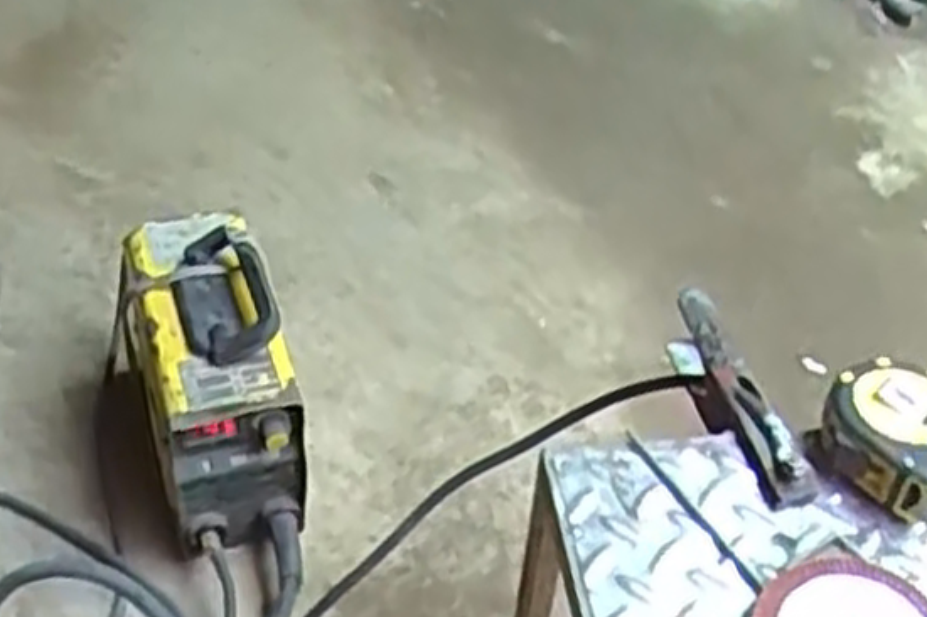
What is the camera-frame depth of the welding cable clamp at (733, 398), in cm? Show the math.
Edges: (678, 292), (806, 502)
True size across the view ≈ 15.0 cm
Size in pixels = √((806 - 678)² + (502 - 292)²) = 246 px
Focal length ≈ 1240 px
Depth = focal length × true size / size in pixels = 1240 × 15.0 / 246 = 75.6 cm
